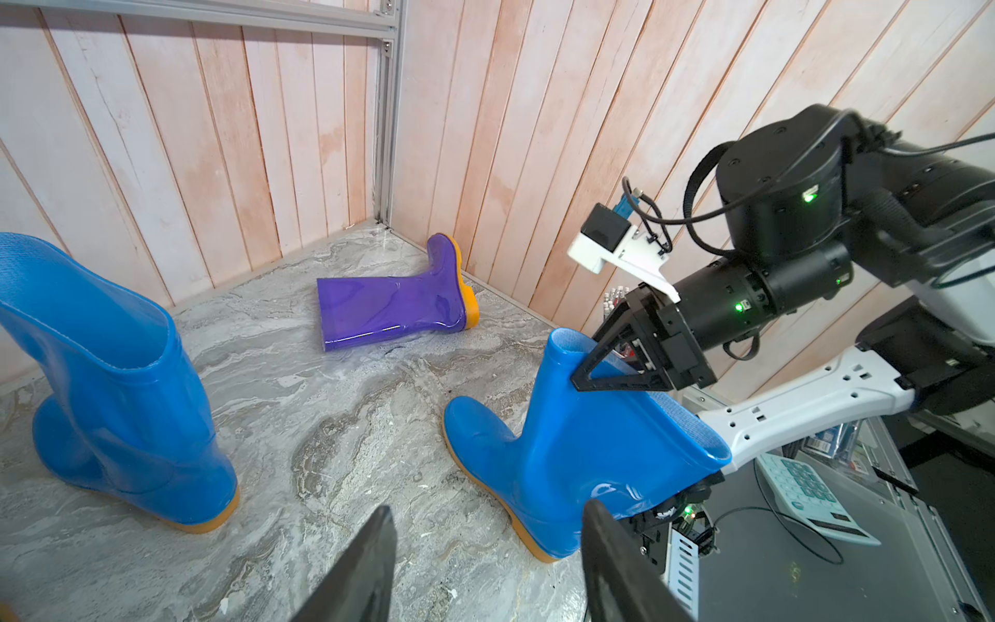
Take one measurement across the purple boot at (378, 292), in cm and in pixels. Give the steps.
Actual size ~ 25.0 cm
Opposite edges: (319, 301), (462, 280)
Apparent size = sqrt((462 - 319)**2 + (301 - 280)**2) = 145 px
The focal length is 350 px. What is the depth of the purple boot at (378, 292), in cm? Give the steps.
Distance = focal length * actual size / apparent size = 350 * 25.0 / 145 = 60.3 cm
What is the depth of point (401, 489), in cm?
44.8
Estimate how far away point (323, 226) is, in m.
0.766
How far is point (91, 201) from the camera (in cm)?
42.5
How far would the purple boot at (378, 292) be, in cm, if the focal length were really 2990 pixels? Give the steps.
Distance = focal length * actual size / apparent size = 2990 * 25.0 / 145 = 515.5 cm
